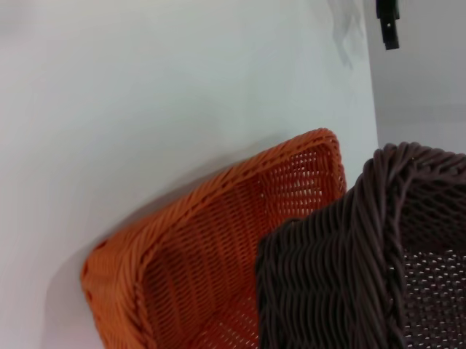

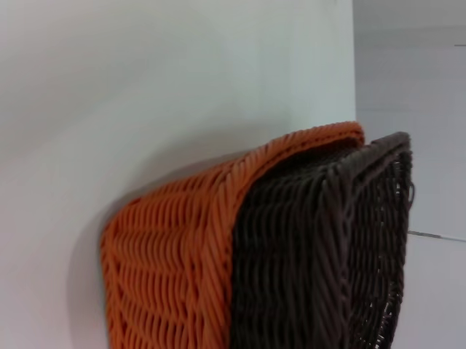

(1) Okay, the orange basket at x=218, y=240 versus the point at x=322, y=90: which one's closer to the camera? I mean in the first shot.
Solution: the orange basket at x=218, y=240
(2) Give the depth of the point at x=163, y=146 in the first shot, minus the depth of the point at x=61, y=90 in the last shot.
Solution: 0.169 m
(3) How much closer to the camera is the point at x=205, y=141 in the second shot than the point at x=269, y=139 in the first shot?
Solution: 0.174 m
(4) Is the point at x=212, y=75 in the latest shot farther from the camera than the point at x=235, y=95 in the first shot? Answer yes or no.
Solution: no
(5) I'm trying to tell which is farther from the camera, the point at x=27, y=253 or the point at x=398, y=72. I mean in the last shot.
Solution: the point at x=398, y=72
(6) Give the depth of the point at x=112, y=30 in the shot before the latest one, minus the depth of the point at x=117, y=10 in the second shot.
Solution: 0.095 m
